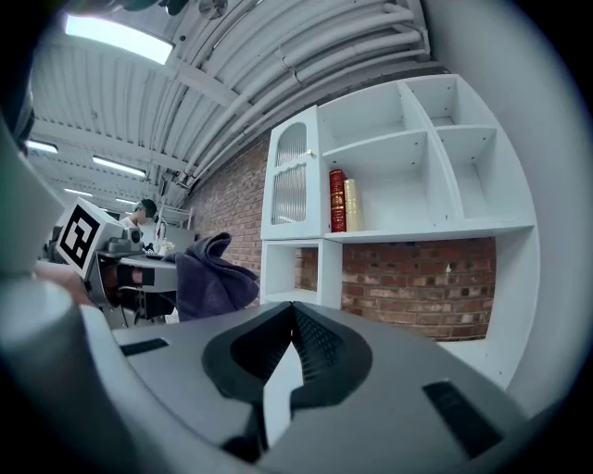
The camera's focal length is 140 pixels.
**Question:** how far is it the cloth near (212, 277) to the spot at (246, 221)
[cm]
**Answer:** 120.7

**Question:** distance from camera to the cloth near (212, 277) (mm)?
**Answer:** 145

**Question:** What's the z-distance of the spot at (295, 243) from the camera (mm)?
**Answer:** 526

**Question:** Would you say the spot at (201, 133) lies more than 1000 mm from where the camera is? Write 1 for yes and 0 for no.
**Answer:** 1

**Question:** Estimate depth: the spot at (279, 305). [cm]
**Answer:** 10.0

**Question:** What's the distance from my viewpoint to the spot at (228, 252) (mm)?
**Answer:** 1412

